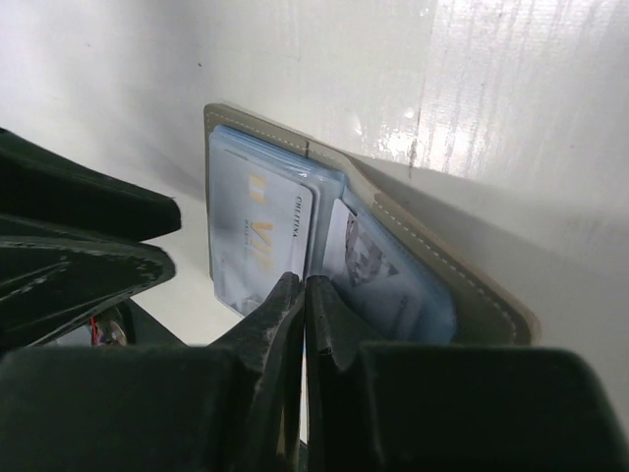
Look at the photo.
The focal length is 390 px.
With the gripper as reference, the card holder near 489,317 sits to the right.
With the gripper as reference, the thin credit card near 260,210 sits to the left.
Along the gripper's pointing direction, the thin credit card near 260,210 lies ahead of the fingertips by 0.028 meters.
